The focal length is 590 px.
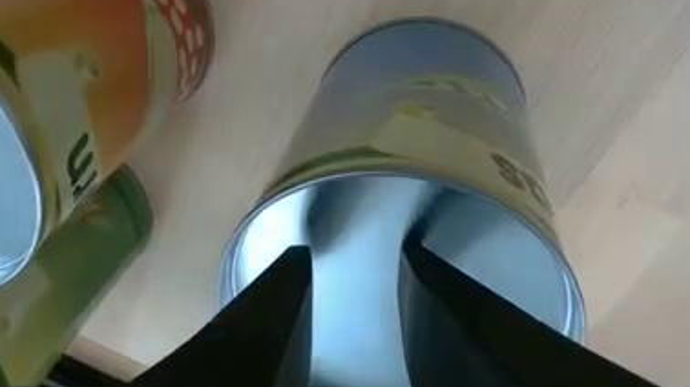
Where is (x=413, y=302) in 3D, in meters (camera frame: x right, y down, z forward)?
(0.010, 0.017, 0.094)

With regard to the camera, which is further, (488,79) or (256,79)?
(256,79)

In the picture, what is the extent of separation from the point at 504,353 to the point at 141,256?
0.201m

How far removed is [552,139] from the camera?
0.190m

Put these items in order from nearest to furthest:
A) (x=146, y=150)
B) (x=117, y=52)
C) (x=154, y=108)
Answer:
(x=117, y=52), (x=154, y=108), (x=146, y=150)

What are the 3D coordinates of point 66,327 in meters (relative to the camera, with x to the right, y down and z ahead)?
(-0.088, 0.042, 0.182)

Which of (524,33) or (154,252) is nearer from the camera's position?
(524,33)

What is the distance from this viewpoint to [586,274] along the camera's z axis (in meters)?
0.261

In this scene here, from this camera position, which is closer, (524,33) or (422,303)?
(422,303)

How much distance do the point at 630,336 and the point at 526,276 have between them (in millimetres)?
194

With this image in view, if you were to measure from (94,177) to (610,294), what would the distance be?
0.722ft

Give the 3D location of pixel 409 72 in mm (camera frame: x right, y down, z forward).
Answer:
(16, -31, 150)

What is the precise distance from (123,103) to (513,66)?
11.4cm

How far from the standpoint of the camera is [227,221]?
226 mm

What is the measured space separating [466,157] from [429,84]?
0.038 m

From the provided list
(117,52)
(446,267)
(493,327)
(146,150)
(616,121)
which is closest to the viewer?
(493,327)

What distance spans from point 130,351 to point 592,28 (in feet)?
0.756

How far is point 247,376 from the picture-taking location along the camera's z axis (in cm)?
6.1

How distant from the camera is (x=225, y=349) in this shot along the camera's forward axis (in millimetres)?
66

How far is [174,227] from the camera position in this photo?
0.231 metres

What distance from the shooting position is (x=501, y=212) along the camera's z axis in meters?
0.104

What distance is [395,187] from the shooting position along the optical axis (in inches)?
4.21

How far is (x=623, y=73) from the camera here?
0.585 ft
